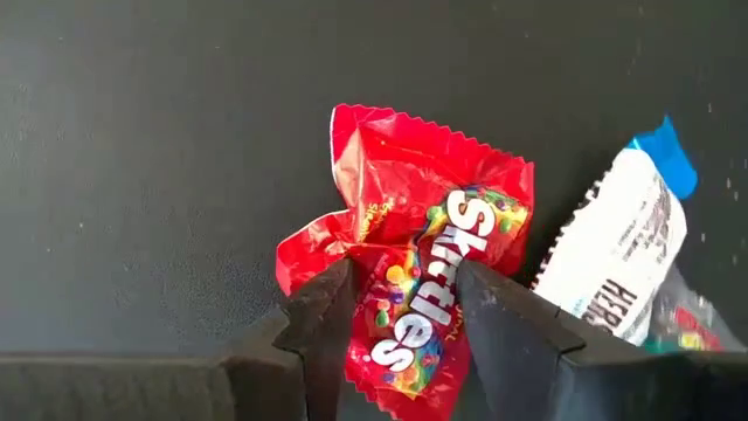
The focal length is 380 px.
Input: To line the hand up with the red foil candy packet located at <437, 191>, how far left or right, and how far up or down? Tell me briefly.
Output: 0.5 centimeters right and 2.8 centimeters up, then it's aligned.
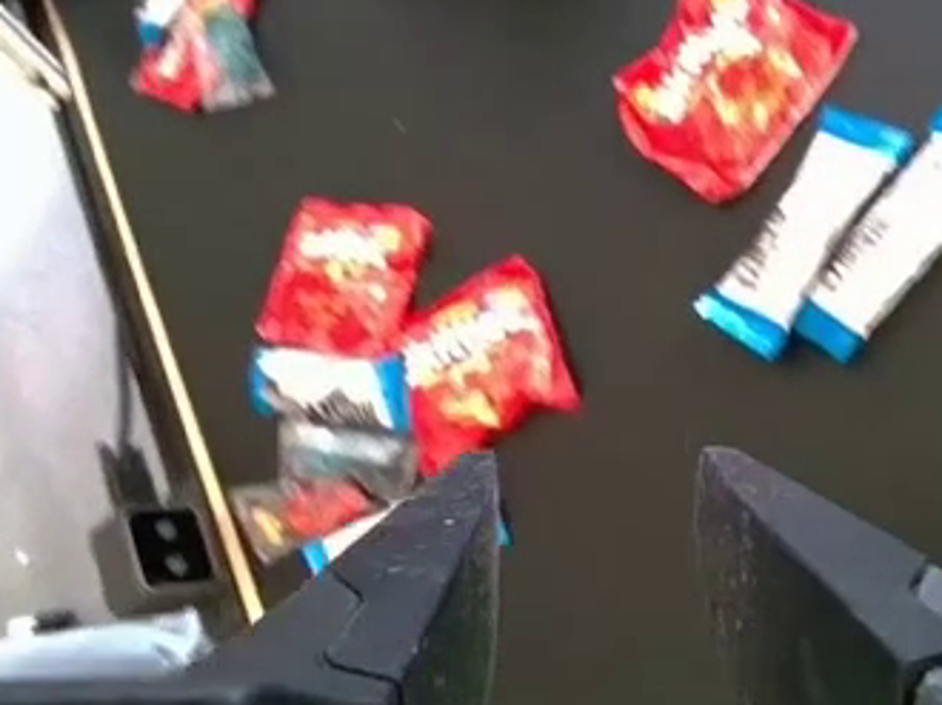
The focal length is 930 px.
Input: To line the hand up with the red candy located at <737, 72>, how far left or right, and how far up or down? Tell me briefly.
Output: 7.3 centimeters right and 2.2 centimeters up, then it's aligned.
